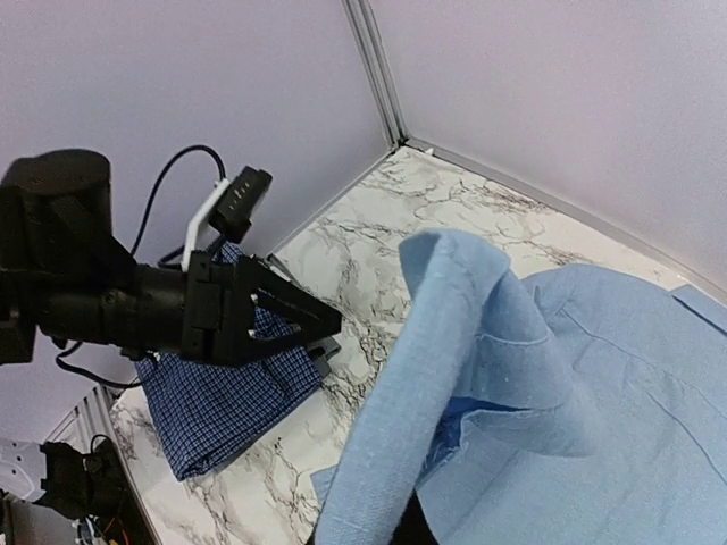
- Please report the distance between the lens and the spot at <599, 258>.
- 44.0 cm
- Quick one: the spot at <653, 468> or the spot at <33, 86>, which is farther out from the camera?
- the spot at <33, 86>
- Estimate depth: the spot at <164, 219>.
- 53.4 cm
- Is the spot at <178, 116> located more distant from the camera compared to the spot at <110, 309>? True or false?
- true
